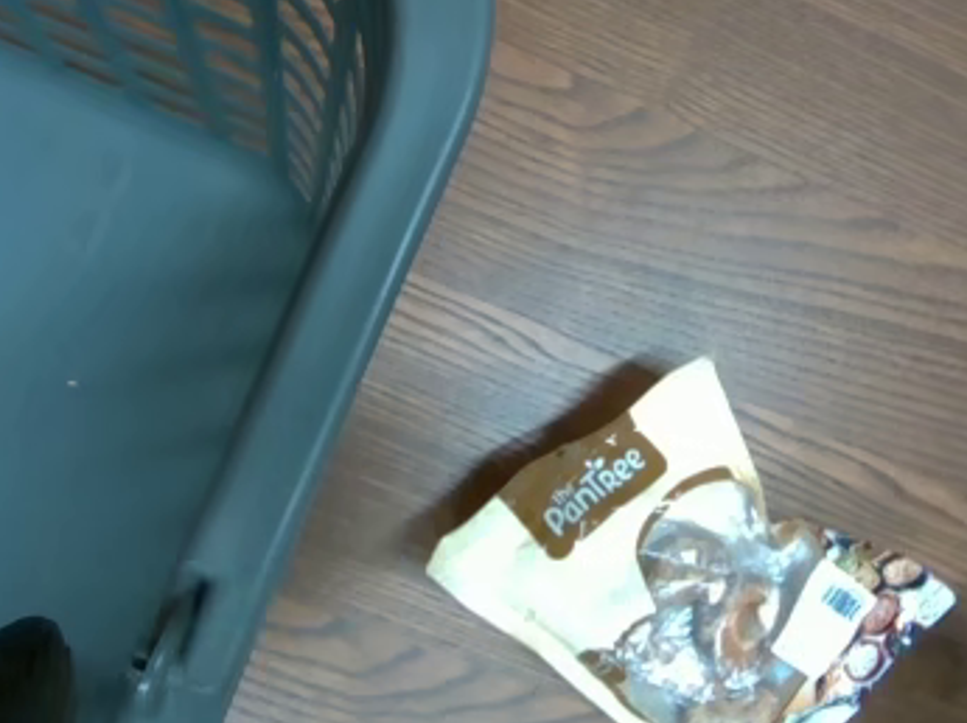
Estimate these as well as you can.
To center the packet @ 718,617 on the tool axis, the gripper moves 8.2 cm to the right and 22.2 cm down.
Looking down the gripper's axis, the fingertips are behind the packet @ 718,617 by 25.1 cm.
